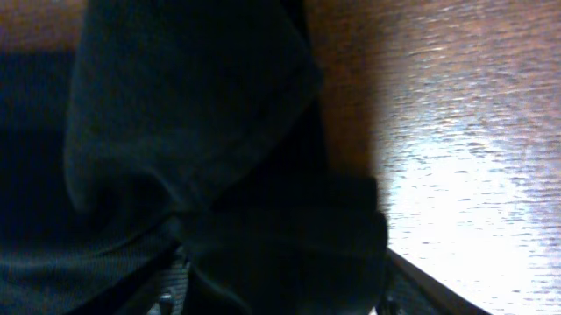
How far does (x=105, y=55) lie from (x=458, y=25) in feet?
0.277

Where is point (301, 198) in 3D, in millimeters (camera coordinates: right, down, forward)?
(7, 12, 82)

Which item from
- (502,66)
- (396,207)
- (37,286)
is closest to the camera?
(502,66)

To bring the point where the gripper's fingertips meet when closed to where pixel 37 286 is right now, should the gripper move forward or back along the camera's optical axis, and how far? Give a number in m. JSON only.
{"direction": "forward", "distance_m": 0.018}

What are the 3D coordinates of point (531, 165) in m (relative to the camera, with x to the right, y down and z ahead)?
(0.068, 0.002, 0.075)

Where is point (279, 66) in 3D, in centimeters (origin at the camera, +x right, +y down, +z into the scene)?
(0.0, -2.3, 7.1)

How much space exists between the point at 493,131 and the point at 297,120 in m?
0.051

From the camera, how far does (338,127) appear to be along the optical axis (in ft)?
0.254

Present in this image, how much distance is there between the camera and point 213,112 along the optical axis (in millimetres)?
76

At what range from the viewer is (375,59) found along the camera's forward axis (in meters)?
0.069

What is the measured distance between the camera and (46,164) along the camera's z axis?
9.2 centimetres

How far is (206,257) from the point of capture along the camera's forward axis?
8.3 centimetres

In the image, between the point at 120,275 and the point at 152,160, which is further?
the point at 120,275

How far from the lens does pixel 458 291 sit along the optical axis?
98 millimetres

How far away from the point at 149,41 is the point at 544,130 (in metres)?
0.101

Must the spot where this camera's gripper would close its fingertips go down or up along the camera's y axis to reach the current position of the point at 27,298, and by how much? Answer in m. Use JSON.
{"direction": "down", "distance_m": 0.023}

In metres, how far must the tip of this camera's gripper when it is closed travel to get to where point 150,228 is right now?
0.044

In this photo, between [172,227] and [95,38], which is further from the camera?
[172,227]

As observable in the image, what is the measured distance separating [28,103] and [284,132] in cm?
7.8

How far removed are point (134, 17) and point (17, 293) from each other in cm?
12.4

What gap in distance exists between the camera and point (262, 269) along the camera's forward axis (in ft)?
0.265

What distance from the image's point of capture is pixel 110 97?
7.5 cm

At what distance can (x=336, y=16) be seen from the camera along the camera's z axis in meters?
0.066

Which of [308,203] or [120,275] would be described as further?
[120,275]

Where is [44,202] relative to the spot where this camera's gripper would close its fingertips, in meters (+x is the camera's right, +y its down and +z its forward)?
(-0.080, -0.019, 0.002)

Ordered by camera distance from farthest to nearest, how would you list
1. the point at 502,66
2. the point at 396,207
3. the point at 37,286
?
the point at 37,286 > the point at 396,207 > the point at 502,66

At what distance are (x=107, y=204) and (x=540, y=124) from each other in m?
0.126
